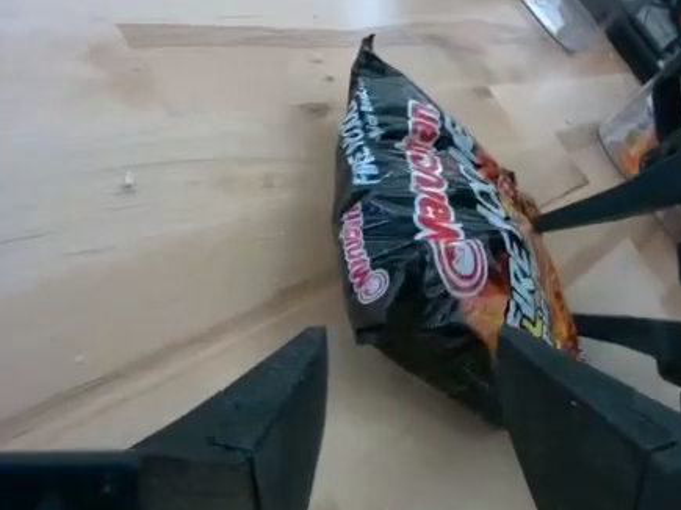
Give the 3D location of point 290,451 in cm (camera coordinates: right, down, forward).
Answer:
(-0.7, 2.9, 7.5)

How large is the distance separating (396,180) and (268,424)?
10.2cm

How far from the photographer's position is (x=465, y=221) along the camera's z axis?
0.494 ft

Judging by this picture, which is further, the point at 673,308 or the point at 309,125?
the point at 673,308

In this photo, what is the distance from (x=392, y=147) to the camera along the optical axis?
16.6 centimetres

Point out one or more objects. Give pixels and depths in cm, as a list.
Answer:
- packet (434, 238): 13.9 cm

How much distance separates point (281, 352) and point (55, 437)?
65 millimetres

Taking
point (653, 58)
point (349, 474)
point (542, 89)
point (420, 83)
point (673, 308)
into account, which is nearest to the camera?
point (349, 474)

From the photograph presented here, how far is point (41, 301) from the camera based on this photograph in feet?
0.43

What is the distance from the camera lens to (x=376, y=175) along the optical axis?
15.4 cm

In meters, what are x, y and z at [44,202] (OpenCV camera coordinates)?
(-0.081, -0.014, 0.142)

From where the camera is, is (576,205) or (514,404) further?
(576,205)

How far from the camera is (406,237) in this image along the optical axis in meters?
0.14

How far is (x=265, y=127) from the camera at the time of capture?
0.657 ft

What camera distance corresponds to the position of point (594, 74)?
1.493ft

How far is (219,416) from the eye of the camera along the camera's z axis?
6.8cm

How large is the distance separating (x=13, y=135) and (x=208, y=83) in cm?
7.2
